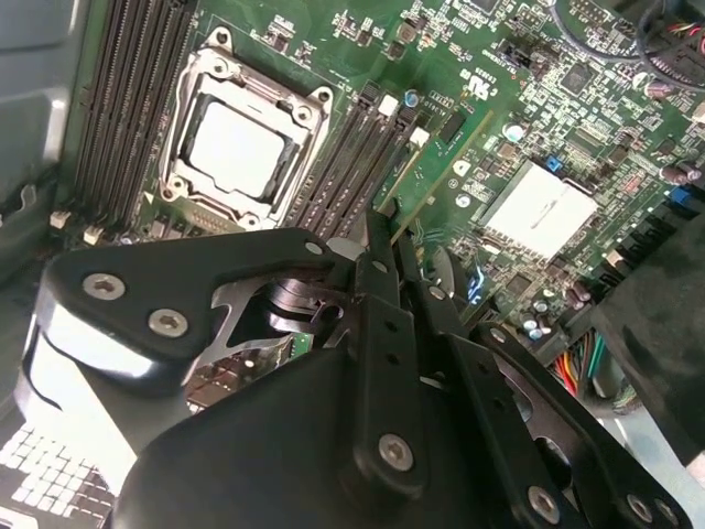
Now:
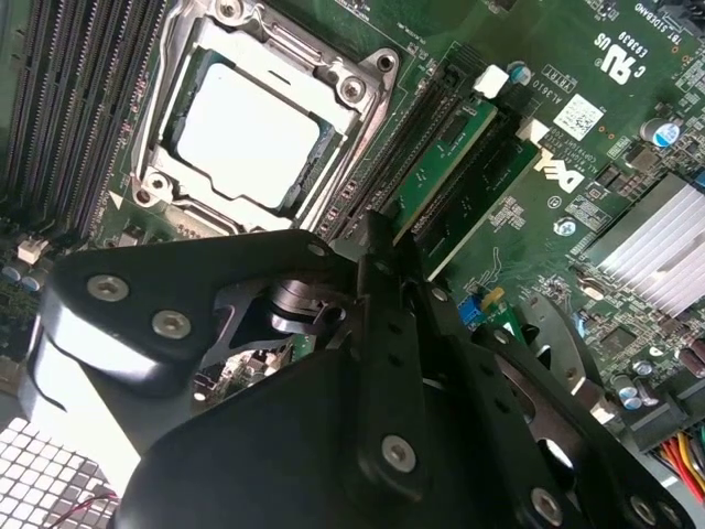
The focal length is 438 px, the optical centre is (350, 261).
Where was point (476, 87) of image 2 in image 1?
[379, 109]
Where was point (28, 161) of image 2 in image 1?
[88, 173]
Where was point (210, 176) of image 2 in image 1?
[213, 177]
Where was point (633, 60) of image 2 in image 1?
[488, 85]
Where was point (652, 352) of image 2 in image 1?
[546, 293]
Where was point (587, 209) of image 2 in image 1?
[477, 187]
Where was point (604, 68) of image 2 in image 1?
[470, 91]
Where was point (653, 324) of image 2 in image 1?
[542, 271]
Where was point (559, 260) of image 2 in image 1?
[464, 226]
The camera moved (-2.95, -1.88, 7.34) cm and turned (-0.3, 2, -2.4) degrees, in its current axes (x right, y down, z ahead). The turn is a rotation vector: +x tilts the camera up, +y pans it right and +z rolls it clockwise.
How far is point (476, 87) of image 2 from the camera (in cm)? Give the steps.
In image 1: (379, 109)
Lens distortion: small
Corrected for the turn = (379, 109) rotated by (0.3, -2, 2.4) degrees = (370, 108)
Shift in x = 370 - 476 = -106 px
Pixels from centre = 370 - 350 = 20 px
Depth = (focal length × move right - pixels from centre × move ahead) / shift = (438 × (-2.95) - 20 × 7.34) / (-106) = (-1292.1 - 146.8) / (-106) = -1438.9 / (-106) = 13.6 cm
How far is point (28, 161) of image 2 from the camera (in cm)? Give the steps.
In image 1: (88, 173)
Lens distortion: small
Corrected for the turn = (88, 173) rotated by (0.3, -2, 2.4) degrees = (71, 157)
Shift in x = 71 - 28 = 43 px
Pixels from centre = 71 - 350 = -279 px
Depth = (focal length × move right - pixels from centre × move ahead) / shift = (438 × (-2.95) - (-279) × 7.34) / 43 = (-1292.1 - (-2047.86)) / 43 = 755.76 / 43 = 17.6 cm
